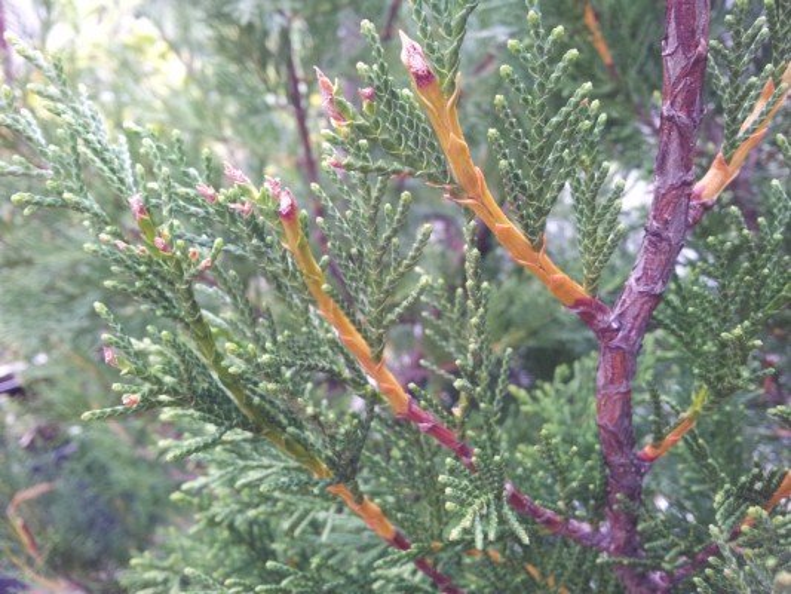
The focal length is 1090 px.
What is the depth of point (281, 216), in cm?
20.6
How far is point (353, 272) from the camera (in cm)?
21.9
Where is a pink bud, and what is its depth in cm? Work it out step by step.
Position in the image: (416, 61)
Edges: (401, 31), (426, 85)
Span in pixels = sqrt((426 - 401)**2 + (85 - 31)**2) = 60 px
Real span ~ 1.0 cm
Depth = focal length * real span / span in pixels = 1090 * 1.0 / 60 = 18.2 cm
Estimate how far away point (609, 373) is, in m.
0.215
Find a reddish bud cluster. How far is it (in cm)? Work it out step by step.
Position in the image: (330, 98)
Edges: (316, 67), (339, 122)
Span in pixels = sqrt((339 - 316)**2 + (122 - 67)**2) = 60 px
Real span ~ 1.1 cm
Depth = focal length * real span / span in pixels = 1090 * 1.1 / 60 = 20.0 cm
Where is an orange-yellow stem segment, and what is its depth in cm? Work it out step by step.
Position in the image: (475, 178)
Edges: (401, 33), (567, 306)
Span in pixels = sqrt((567 - 401)**2 + (306 - 33)**2) = 320 px
Real span ~ 5.9 cm
Depth = focal length * real span / span in pixels = 1090 * 5.9 / 320 = 20.1 cm
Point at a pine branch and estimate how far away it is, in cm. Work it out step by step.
Position in the image: (396, 389)
Edges: (269, 184), (595, 547)
Span in pixels = sqrt((595 - 269)**2 + (547 - 184)**2) = 488 px
Real span ~ 9.8 cm
Depth = focal length * real span / span in pixels = 1090 * 9.8 / 488 = 21.9 cm
